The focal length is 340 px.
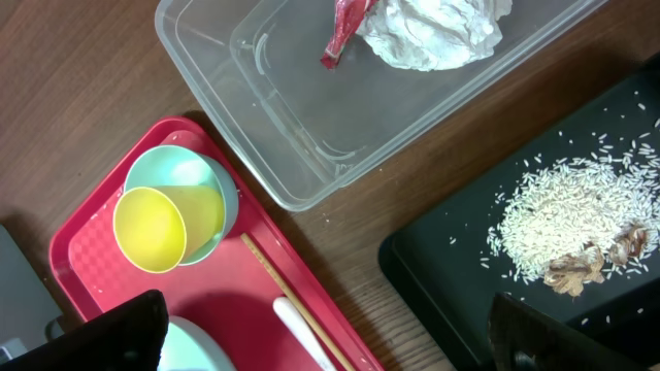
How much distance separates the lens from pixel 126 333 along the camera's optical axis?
76 millimetres

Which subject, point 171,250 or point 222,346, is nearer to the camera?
point 171,250

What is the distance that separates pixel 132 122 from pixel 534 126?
41.7 centimetres

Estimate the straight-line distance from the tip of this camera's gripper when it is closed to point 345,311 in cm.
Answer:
26.8

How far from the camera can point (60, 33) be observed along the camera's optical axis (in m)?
0.40

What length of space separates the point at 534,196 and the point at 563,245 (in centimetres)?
4.9

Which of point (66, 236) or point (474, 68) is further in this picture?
point (66, 236)

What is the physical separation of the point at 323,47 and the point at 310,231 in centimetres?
18.0

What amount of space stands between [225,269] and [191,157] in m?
0.13

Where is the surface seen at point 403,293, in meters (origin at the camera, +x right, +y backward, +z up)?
(0.073, -0.316, -0.102)

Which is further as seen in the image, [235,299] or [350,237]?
[235,299]

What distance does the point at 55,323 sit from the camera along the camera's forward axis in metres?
0.45

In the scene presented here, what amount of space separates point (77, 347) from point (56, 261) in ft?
1.60

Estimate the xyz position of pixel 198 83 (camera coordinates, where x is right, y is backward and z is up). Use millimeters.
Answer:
(-94, -245, 74)

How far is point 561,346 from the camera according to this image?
0.217ft

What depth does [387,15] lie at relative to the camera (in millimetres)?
273

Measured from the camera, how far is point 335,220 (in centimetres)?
33.6

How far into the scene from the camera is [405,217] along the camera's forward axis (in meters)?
0.32

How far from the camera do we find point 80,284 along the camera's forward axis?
437 mm

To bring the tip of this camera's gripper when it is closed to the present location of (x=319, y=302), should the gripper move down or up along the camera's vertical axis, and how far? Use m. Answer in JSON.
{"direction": "down", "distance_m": 0.087}

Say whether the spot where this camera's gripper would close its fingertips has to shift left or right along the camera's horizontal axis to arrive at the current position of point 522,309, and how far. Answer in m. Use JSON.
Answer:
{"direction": "right", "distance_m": 0.047}

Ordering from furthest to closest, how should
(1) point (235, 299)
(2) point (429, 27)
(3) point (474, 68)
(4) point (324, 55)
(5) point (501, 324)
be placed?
(1) point (235, 299) > (4) point (324, 55) > (3) point (474, 68) > (2) point (429, 27) > (5) point (501, 324)

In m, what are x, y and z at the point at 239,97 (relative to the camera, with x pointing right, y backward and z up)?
(-0.075, -0.288, 0.076)

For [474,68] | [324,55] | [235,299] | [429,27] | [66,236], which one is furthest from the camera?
[66,236]

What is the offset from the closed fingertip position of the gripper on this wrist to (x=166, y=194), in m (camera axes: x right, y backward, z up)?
(-0.133, -0.183, 0.027)

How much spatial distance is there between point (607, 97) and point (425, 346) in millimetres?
269

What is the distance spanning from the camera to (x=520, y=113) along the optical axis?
28.2 cm
